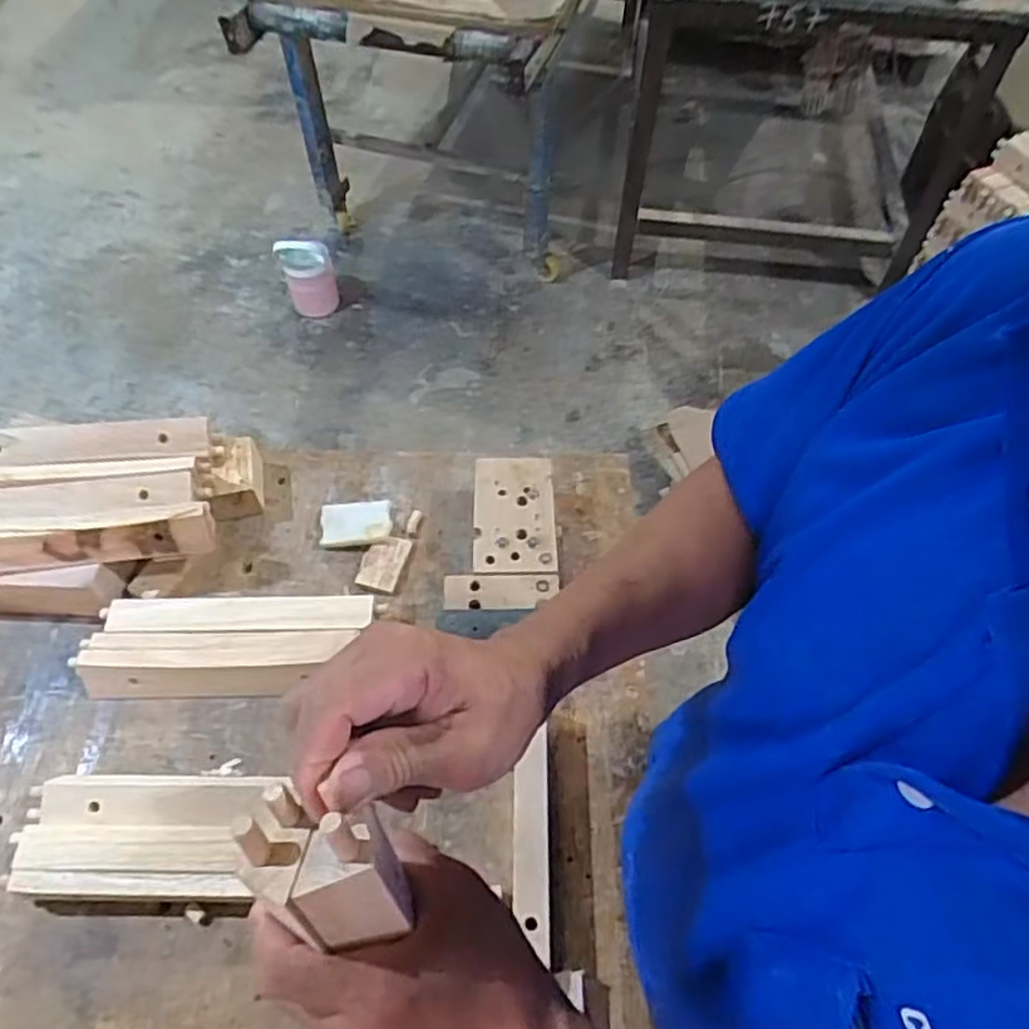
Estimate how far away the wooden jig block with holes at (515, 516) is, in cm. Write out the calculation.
Endpoints: (515, 457), (515, 574)
True size ≈ 11.8 cm
Apparent size = 574 - 457 = 117 px
Focal length ≈ 770 px
Distance from the camera = focal length · true size / apparent size = 770 · 11.8 / 117 = 77.7 cm
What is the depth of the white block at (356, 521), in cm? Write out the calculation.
Endpoints: (319, 527), (393, 521)
True size ≈ 7.9 cm
Apparent size = √((393 - 319)² + (527 - 521)²) = 74 px
Distance from the camera = focal length · true size / apparent size = 770 · 7.9 / 74 = 82.2 cm
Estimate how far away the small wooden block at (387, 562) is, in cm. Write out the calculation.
Endpoints: (394, 536), (372, 592)
True size ≈ 6.3 cm
Apparent size = √((394 - 372)² + (592 - 536)²) = 60 px
Distance from the camera = focal length · true size / apparent size = 770 · 6.3 / 60 = 80.8 cm
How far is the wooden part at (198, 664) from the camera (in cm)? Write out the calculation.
Endpoints: (73, 664), (324, 662)
True size ≈ 23.7 cm
Apparent size = √((324 - 73)² + (664 - 662)²) = 251 px
Distance from the camera = focal length · true size / apparent size = 770 · 23.7 / 251 = 72.7 cm
